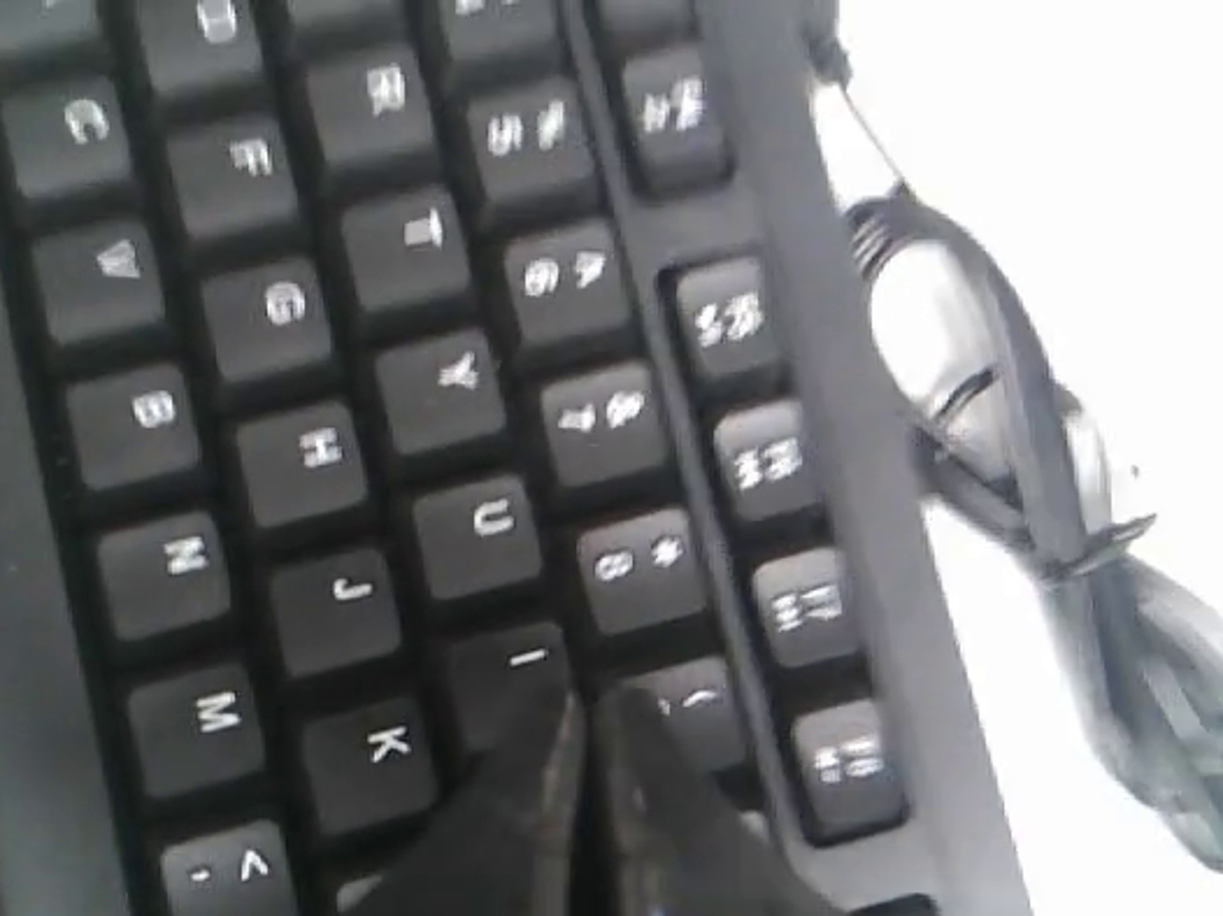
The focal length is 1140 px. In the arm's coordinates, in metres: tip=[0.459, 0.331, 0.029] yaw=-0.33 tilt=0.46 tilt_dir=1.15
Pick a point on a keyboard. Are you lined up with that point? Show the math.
Keyboard: pixel (340, 377)
Going straight down, the gripper lands at: (576, 804)
Gap right in the image ≈ -0.030 m
Gap up in the image ≈ 0.052 m
Image right, in the arm's axes = (cos(yaw), sin(yaw)) = (cos(-0.33), sin(-0.33)) = (0.946, -0.324)
Image up, in the arm's axes = (-sin(yaw), cos(yaw)) = (0.324, 0.946)
Move = gap right * image right + gap up * image up = -0.030 * (0.946, -0.324) + 0.052 * (0.324, 0.946) = (-0.012, 0.059) m
Target = tip + move = (0.459, 0.331) + (-0.012, 0.059) = (0.447, 0.390) m
Distance to move = sqrt((-0.012)^2 + 0.059^2) = 0.060 m
Lined up (within 0.02 m)? 0.060 >= 0.02, so no
